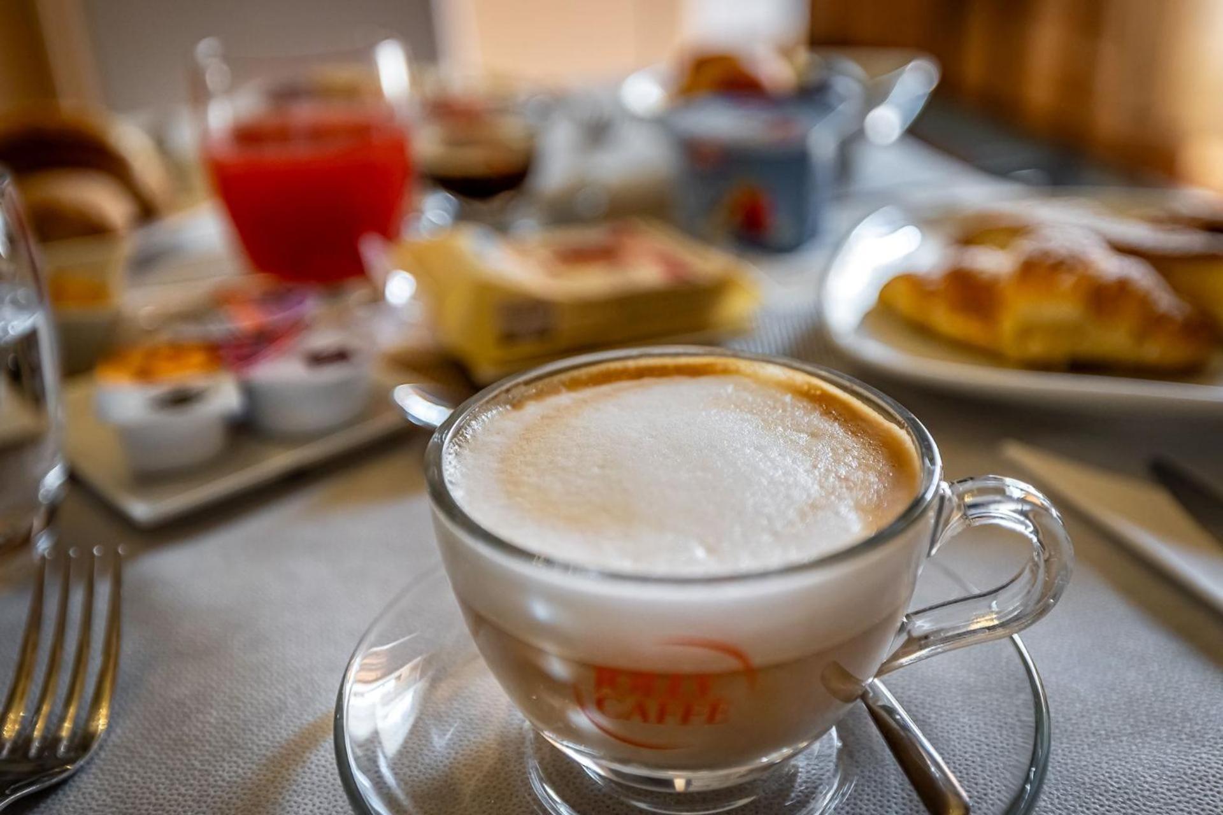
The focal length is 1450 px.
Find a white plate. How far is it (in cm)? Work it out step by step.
Position in the image: (215, 474)
Edge pixels: (74, 472), (411, 425)
Apparent size = √((411 − 74)² + (472 − 425)²) = 340 px
Physical size ≈ 10.9 cm
Depth = focal length × physical size / apparent size = 1450 × 10.9 / 340 = 46.5 cm
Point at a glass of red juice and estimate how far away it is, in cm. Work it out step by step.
Position in the image: (308, 153)
Edge pixels: (296, 58), (325, 280)
Apparent size = √((325 − 296)² + (280 − 58)²) = 224 px
Physical size ≈ 9.3 cm
Depth = focal length × physical size / apparent size = 1450 × 9.3 / 224 = 60.2 cm
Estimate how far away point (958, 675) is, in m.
0.368
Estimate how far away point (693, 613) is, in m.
0.312
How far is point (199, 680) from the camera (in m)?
0.388
